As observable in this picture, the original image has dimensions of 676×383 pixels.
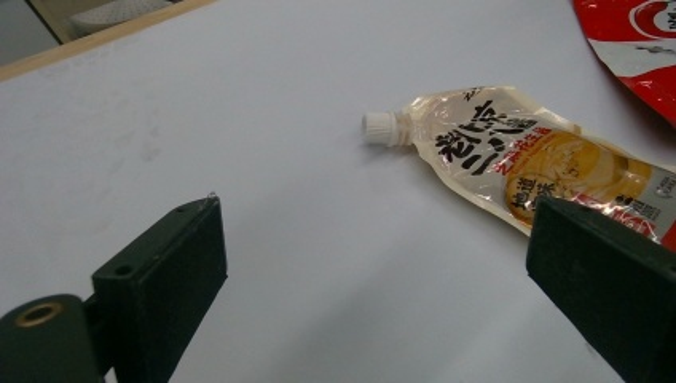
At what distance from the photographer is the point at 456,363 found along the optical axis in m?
0.134

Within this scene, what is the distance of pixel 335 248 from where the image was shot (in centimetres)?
17.0

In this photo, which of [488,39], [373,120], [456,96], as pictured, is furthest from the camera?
[488,39]

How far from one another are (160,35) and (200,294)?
326mm

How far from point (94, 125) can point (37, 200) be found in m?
0.068

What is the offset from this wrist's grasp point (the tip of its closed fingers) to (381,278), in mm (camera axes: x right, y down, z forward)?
(10, 34, 46)

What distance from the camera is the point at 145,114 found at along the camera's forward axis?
252 millimetres

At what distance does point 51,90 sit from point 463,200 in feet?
1.088

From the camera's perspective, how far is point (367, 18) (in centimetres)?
30.8

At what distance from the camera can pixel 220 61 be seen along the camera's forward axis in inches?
11.30

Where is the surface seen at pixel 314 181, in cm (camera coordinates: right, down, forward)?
(-1.2, -0.5, 19.7)

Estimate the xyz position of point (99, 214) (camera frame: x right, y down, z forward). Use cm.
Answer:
(-13.6, 1.4, 19.7)

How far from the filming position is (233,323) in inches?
5.96

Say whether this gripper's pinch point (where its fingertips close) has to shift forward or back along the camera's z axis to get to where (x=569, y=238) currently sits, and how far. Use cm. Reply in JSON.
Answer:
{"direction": "back", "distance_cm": 3.6}

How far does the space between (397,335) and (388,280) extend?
0.025 metres

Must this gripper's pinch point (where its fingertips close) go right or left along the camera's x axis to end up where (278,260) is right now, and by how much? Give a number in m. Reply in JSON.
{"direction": "left", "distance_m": 0.039}

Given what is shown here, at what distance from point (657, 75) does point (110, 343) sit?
28.8 cm

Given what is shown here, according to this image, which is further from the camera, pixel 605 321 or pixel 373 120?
pixel 373 120

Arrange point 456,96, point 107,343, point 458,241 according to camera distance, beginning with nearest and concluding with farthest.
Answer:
point 107,343 < point 458,241 < point 456,96

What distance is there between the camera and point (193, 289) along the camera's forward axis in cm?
7.9

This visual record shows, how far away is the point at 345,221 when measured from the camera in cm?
17.9

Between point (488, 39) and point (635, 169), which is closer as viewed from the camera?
point (635, 169)

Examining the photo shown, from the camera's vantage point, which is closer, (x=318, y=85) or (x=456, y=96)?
(x=456, y=96)

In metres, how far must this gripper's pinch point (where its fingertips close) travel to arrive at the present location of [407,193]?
0.079

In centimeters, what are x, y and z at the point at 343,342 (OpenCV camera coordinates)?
(0.3, 6.3, 14.3)

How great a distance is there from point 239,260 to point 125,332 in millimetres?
110

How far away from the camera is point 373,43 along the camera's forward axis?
281 mm
